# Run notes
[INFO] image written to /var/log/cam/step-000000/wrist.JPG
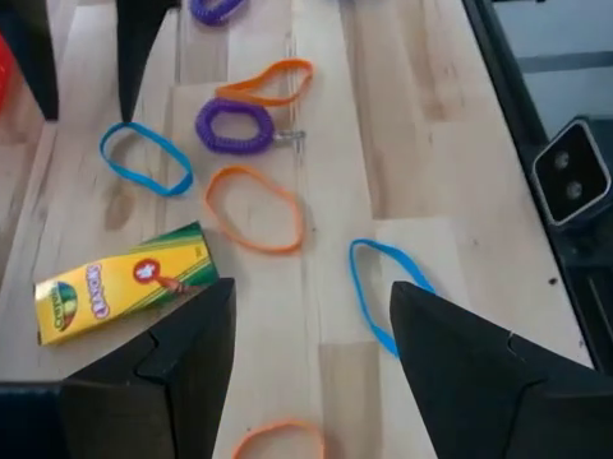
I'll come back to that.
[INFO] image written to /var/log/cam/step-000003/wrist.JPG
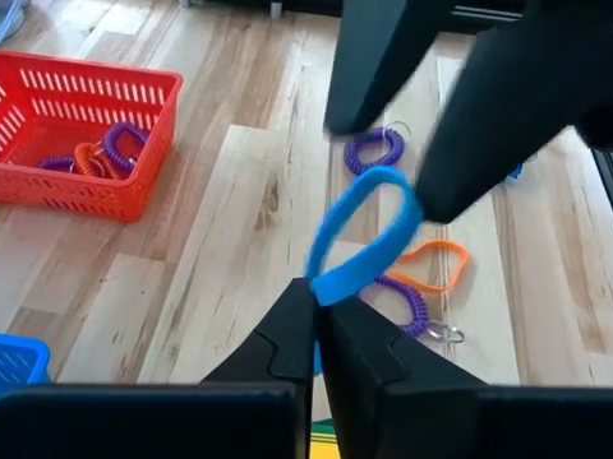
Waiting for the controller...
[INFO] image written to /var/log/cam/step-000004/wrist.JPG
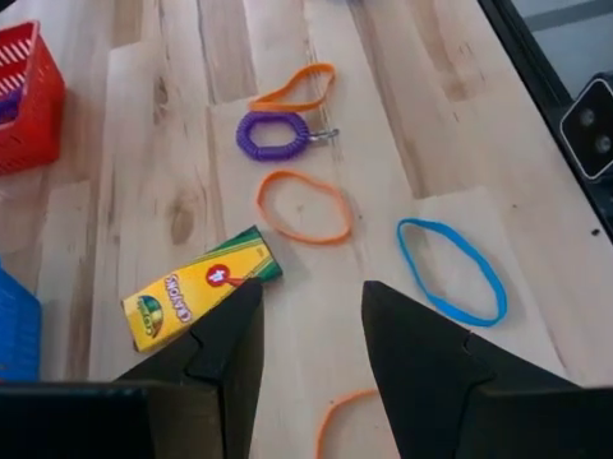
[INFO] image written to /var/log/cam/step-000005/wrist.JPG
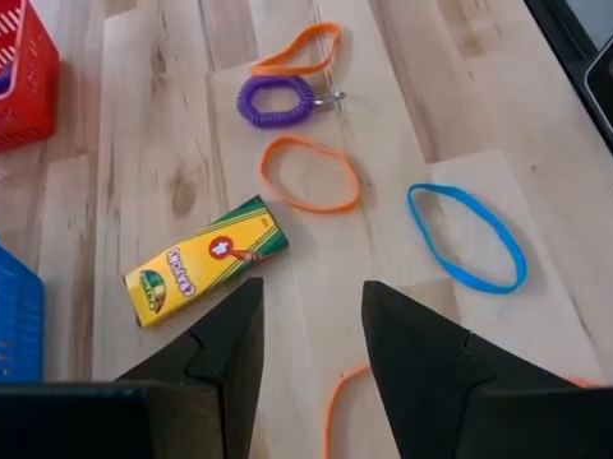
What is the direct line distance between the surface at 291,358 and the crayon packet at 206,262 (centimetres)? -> 7.3 cm
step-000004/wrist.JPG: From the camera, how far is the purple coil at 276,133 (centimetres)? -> 30.5 cm
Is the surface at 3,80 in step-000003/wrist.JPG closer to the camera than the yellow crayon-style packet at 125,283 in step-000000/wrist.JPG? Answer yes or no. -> no
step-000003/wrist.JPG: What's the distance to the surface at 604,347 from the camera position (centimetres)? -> 27.1 cm
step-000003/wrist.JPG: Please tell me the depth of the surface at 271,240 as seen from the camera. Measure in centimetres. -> 29.3 cm
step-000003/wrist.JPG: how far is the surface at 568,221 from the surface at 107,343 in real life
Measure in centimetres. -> 34.1 cm
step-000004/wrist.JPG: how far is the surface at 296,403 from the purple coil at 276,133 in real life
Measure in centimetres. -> 18.5 cm
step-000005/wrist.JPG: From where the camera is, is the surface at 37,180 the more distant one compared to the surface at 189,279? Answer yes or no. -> yes
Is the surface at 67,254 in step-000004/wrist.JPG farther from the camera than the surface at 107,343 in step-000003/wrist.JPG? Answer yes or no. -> yes
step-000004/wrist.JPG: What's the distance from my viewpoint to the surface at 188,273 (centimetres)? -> 25.3 cm
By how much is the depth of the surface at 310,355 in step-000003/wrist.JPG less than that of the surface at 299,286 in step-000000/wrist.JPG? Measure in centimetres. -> 15.9 cm
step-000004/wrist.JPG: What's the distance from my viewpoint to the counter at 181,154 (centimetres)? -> 31.0 cm
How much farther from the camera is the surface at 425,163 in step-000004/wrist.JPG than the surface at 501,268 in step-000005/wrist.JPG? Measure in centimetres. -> 5.4 cm
